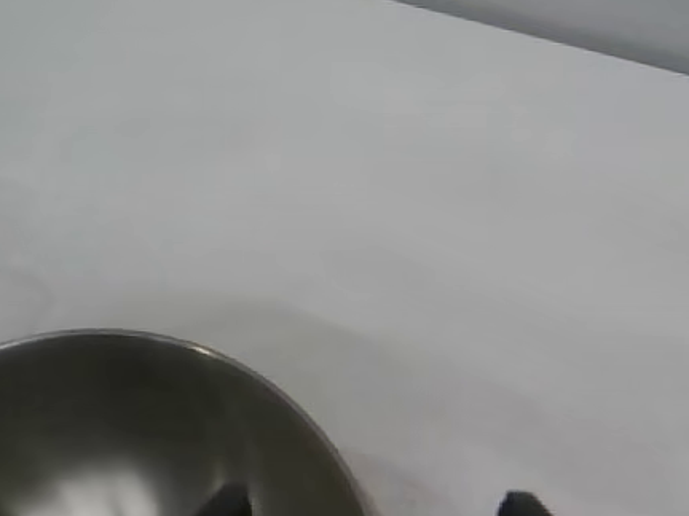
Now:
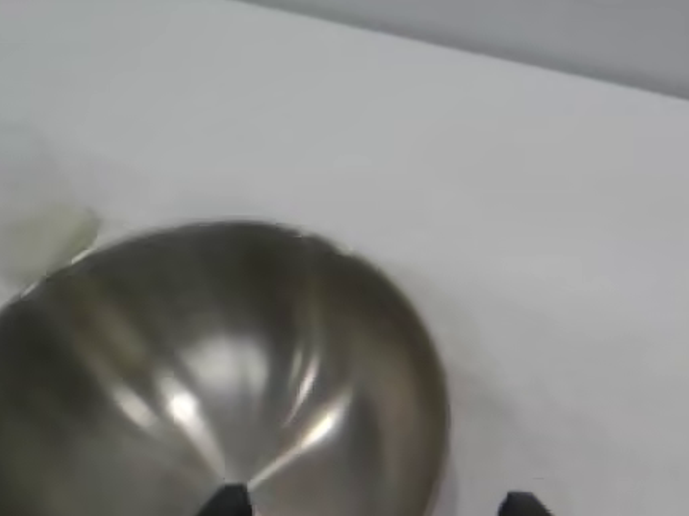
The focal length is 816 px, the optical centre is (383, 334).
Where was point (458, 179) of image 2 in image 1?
[399, 226]
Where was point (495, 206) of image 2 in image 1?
[444, 264]
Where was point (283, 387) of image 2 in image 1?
out of view
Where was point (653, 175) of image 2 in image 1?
[637, 215]
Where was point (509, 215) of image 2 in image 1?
[462, 278]
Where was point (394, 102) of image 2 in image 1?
[320, 116]
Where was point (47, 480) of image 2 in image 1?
out of view
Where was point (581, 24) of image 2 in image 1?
[547, 0]
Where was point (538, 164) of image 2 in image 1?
[496, 202]
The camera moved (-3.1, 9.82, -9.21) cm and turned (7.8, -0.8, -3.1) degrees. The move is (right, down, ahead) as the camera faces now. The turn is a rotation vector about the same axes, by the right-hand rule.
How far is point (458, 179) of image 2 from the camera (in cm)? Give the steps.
Same point in image 1: (399, 226)
Lens distortion: small
Without the rotation = (399, 226) rotated by (-7.8, 0.8, 3.1) degrees = (413, 339)
Parallax in y = 339 - 179 = 160 px
Pixels from centre = 339 - 334 = 5 px
Depth = (focal length · move down - pixels from centre · move ahead) / parallax = (816 · 9.82 - 5 · (-9.21)) / 160 = (8013.12 - (-46.05)) / 160 = 8059.17 / 160 = 50.4 cm
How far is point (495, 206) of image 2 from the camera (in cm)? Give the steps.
Same point in image 1: (444, 264)
Lens distortion: small
Without the rotation = (444, 264) rotated by (-7.8, 0.8, 3.1) degrees = (456, 379)
Parallax in y = 379 - 206 = 173 px
Pixels from centre = 379 - 334 = 45 px
Depth = (focal length · move down - pixels from centre · move ahead) / parallax = (816 · 9.82 - 45 · (-9.21)) / 173 = (8013.12 - (-414.45)) / 173 = 8427.57 / 173 = 48.7 cm
